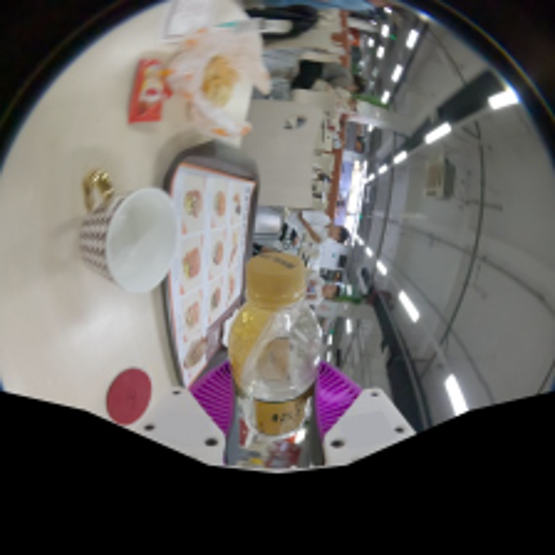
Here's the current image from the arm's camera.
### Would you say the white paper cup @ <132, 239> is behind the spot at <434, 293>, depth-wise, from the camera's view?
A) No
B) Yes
A

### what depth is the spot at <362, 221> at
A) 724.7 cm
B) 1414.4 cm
A

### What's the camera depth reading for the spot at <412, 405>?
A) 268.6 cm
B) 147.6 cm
A

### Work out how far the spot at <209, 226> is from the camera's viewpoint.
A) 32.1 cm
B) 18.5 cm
A

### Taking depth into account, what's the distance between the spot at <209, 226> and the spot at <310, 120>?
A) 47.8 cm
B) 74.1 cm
A

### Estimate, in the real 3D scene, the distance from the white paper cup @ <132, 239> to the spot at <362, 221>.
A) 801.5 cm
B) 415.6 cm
A

